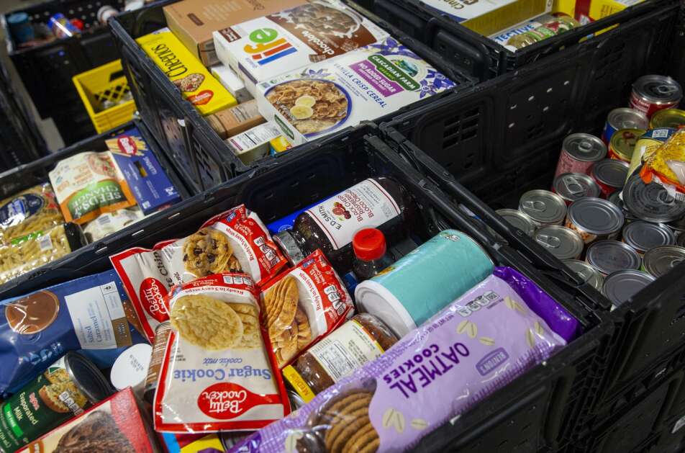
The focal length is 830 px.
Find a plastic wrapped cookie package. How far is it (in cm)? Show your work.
Pixel: (428, 374)
Opposite edges: (247, 449), (555, 302)
Apparent span = √((555 − 247)² + (449 − 302)²) = 341 px
Real span ≈ 30.8 cm
Distance = focal length × real span ÷ apparent span = 830 × 30.8 ÷ 341 = 75.0 cm
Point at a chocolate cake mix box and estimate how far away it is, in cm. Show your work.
Pixel: (101, 430)
Opposite edges: (19, 450), (144, 421)
Apparent span = √((144 − 19)² + (450 − 421)²) = 128 px
Real span ≈ 12.0 cm
Distance = focal length × real span ÷ apparent span = 830 × 12.0 ÷ 128 = 77.8 cm
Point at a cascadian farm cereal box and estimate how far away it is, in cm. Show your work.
Pixel: (347, 91)
Opposite edges: (260, 112), (437, 70)
Apparent span = √((437 − 260)² + (112 − 70)²) = 182 px
Real span ≈ 23.3 cm
Distance = focal length × real span ÷ apparent span = 830 × 23.3 ÷ 182 = 106.3 cm
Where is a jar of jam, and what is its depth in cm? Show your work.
Pixel: (348, 220)
Opposite edges: (282, 249), (410, 196)
Apparent span = √((410 − 282)² + (249 − 196)²) = 139 px
Real span ≈ 15.3 cm
Distance = focal length × real span ÷ apparent span = 830 × 15.3 ÷ 139 = 91.4 cm
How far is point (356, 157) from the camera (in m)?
1.012
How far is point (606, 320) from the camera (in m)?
0.761
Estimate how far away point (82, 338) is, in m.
0.859
